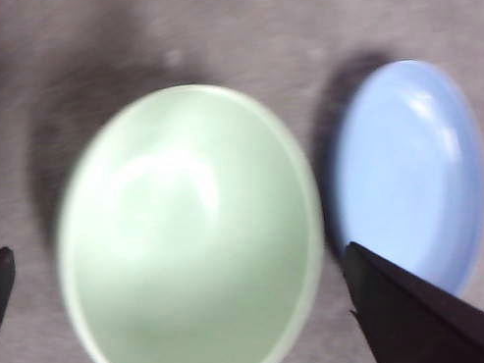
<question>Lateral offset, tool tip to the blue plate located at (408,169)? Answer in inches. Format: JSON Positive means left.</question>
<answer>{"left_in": -7.4}</answer>
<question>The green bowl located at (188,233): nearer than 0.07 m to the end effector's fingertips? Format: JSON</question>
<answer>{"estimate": false}</answer>
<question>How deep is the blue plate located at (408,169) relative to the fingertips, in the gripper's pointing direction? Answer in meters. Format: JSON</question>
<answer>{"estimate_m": 0.238}</answer>
